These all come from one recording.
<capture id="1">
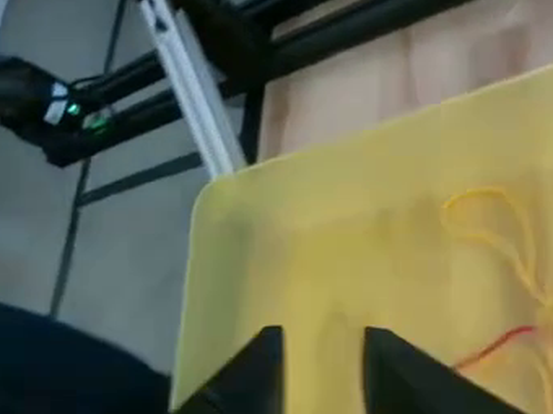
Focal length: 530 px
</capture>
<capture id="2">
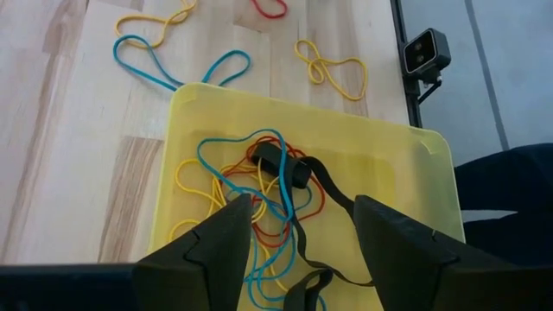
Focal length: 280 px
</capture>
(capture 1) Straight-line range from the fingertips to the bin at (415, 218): 20 centimetres.
